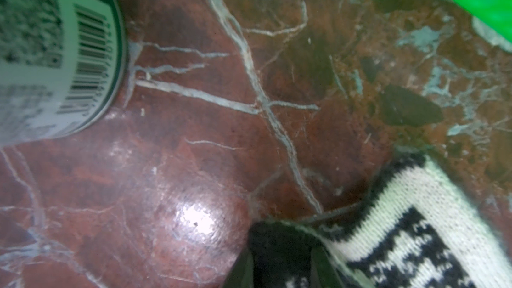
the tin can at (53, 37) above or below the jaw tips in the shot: above
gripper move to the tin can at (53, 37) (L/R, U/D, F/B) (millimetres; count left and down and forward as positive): [59, -85, -3]
